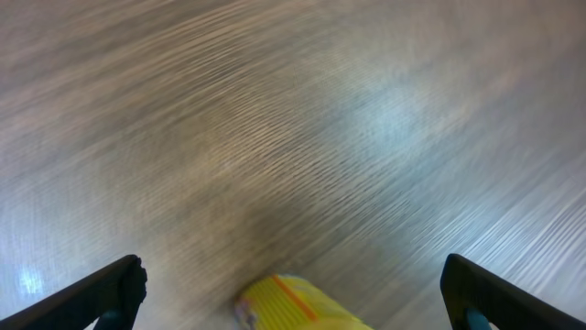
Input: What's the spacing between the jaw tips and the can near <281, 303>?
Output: 6.2cm
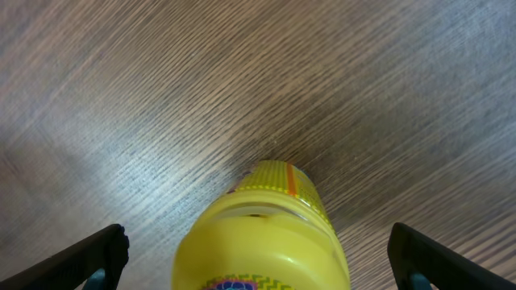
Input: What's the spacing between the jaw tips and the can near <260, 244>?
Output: 2.6cm
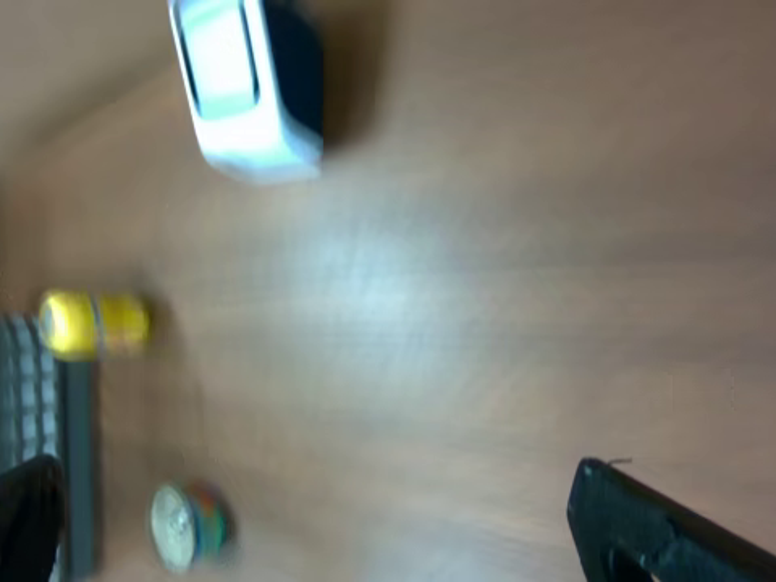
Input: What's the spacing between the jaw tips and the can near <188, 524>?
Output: 40.5cm
